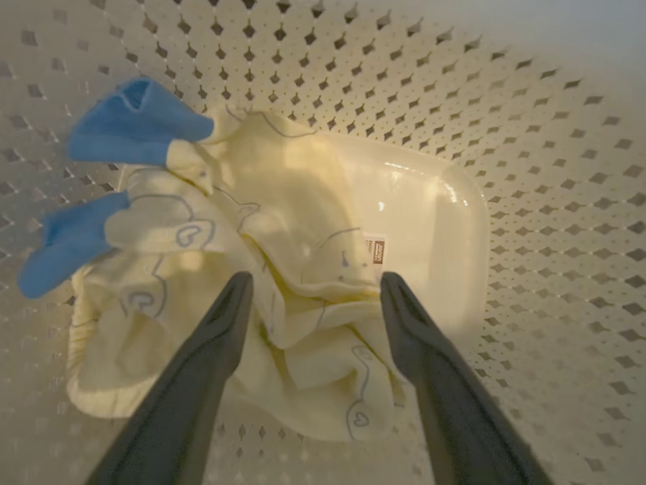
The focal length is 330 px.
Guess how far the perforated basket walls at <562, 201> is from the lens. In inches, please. 5.9 in
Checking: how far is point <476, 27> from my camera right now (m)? 0.114 m
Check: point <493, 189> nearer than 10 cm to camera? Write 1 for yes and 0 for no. 0
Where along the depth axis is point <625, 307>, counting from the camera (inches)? 5.0 in
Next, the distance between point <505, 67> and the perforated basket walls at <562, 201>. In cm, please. 6.7 cm
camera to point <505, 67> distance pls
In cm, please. 12.7 cm
